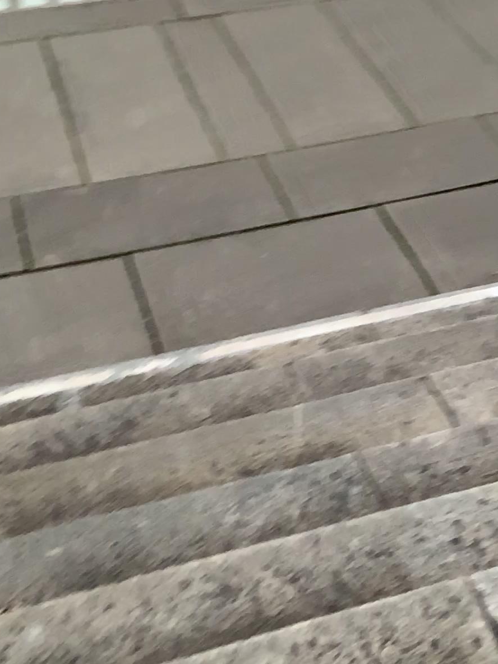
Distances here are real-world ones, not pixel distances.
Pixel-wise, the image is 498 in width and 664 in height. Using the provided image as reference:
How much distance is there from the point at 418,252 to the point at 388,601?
253 centimetres

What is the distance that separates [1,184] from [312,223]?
5.41ft

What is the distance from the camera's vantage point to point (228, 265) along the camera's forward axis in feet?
13.9

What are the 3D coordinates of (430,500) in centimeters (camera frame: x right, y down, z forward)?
(51, 47, 246)

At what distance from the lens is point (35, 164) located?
4834mm

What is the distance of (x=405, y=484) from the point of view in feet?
8.61

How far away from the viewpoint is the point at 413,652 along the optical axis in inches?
75.9

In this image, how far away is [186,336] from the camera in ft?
12.7

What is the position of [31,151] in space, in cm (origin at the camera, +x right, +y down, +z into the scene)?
(-119, -99, 492)

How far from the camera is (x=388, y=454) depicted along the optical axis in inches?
109

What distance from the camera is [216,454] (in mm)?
2901

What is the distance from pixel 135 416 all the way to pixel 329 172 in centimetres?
219

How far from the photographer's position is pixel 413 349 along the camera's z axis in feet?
11.3

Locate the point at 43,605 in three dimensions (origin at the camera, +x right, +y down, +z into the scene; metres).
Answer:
(-0.50, 0.67, 2.19)

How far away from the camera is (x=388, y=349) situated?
347cm

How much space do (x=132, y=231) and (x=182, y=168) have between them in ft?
2.09

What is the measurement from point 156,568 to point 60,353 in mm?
1676
